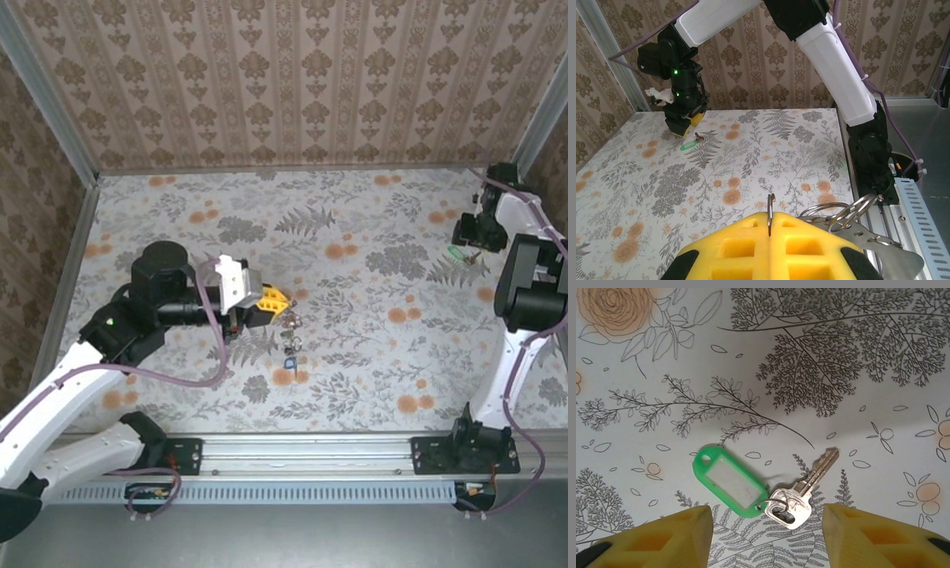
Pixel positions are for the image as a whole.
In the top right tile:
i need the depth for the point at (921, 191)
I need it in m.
0.459m
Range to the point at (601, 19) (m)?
0.682m
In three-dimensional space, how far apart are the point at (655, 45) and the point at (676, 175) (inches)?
11.8in
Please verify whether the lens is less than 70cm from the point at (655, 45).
yes
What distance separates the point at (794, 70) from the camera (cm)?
71.7cm
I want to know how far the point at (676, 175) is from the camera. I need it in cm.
56.2cm
